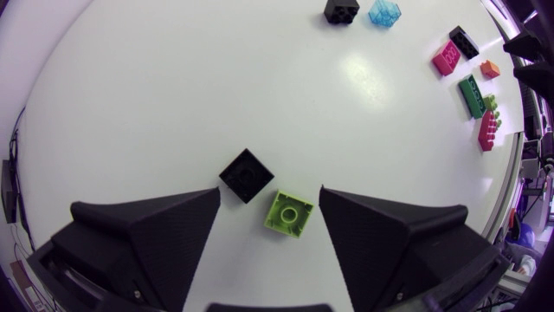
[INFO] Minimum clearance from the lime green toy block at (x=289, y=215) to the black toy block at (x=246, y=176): 0.014 meters
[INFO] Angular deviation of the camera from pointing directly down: 3 deg
